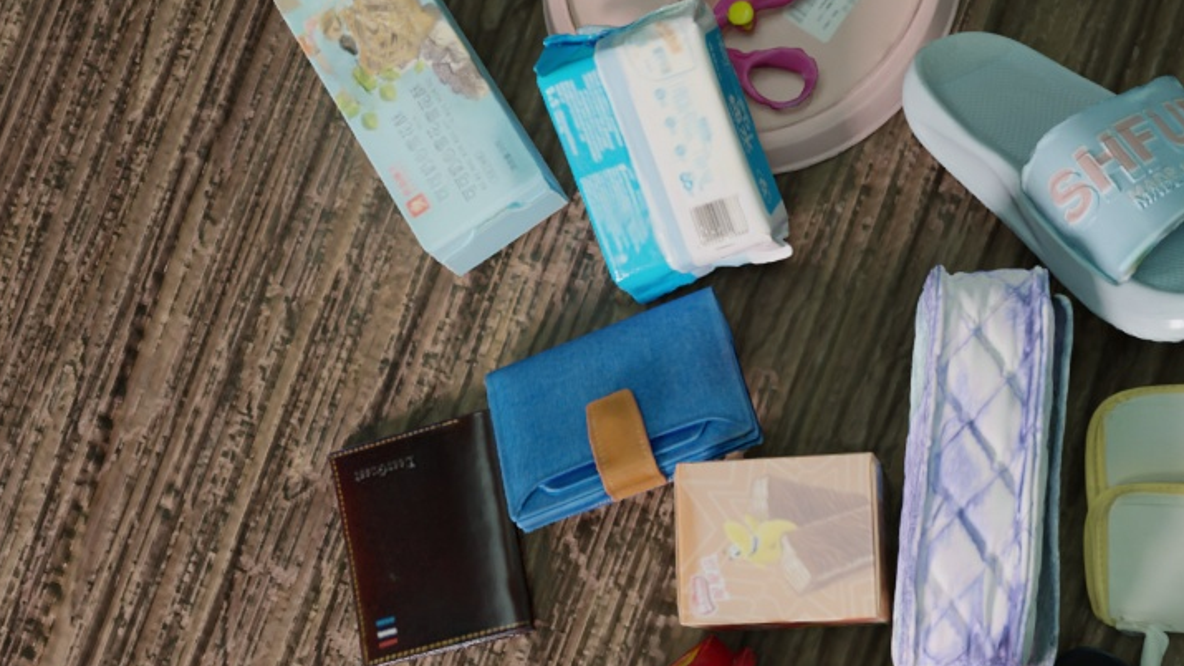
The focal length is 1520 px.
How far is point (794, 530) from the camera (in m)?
0.699
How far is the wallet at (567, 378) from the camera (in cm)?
77.3
